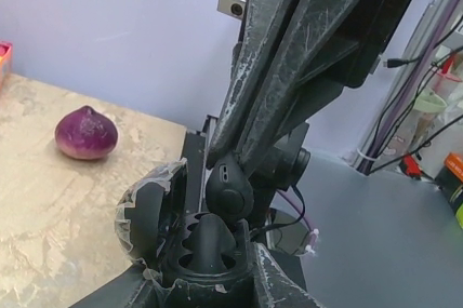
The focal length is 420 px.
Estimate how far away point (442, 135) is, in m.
0.833
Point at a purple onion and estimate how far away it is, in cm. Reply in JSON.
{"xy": [87, 135], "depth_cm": 51.0}
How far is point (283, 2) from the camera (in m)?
0.137
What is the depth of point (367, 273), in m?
0.526
